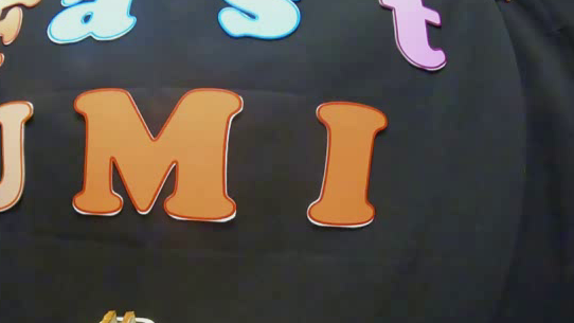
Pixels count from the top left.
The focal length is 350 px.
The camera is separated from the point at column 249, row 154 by 65.9 centimeters.
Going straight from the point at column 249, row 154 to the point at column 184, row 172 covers 12.9 centimeters.
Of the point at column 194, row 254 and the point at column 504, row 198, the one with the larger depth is the point at column 504, row 198.
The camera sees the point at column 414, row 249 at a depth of 69.9 centimeters.
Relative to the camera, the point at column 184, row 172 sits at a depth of 64.2 centimeters.
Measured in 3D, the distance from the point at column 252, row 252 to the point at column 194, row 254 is 11.6 centimeters.
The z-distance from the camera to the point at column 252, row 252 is 65.4 centimeters.
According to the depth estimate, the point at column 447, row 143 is 72.1 centimeters from the camera.
